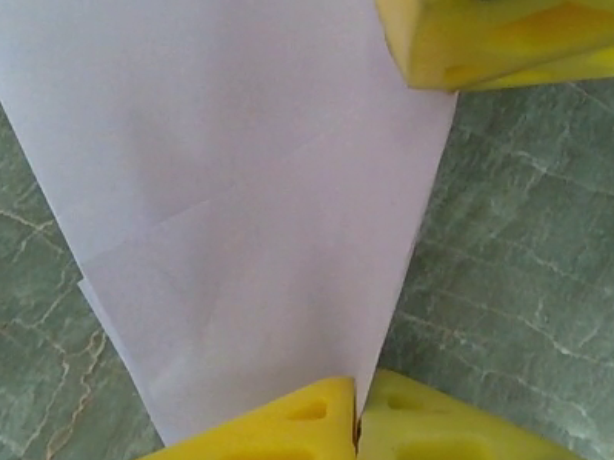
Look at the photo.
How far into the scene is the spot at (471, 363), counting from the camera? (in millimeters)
~98mm

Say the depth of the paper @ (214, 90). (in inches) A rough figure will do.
~4in

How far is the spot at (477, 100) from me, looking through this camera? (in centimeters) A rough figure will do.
~11cm

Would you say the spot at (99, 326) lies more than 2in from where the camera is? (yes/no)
yes

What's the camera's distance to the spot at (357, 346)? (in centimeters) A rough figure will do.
~10cm

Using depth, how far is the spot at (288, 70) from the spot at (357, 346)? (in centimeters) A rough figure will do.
~5cm

